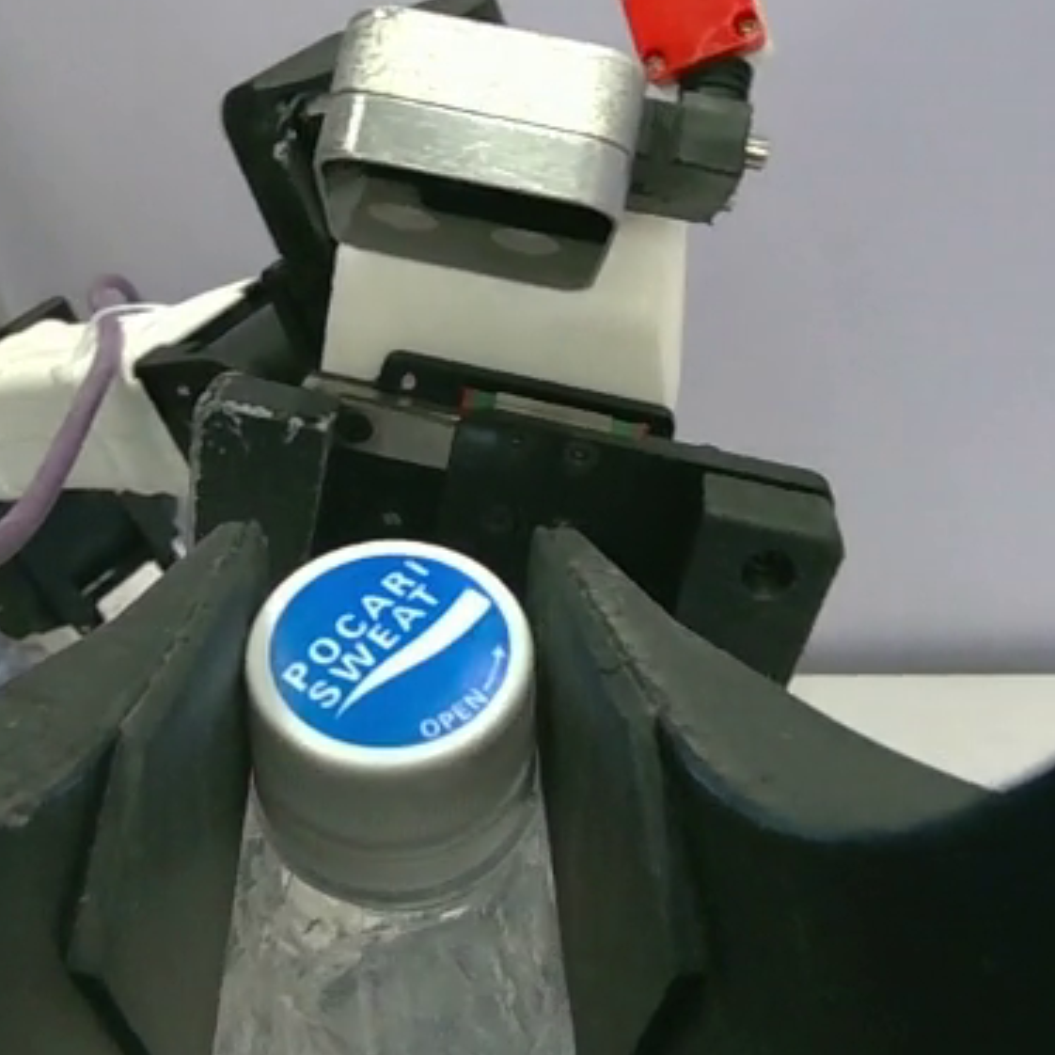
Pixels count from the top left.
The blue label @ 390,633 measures 2.4 centimetres across.
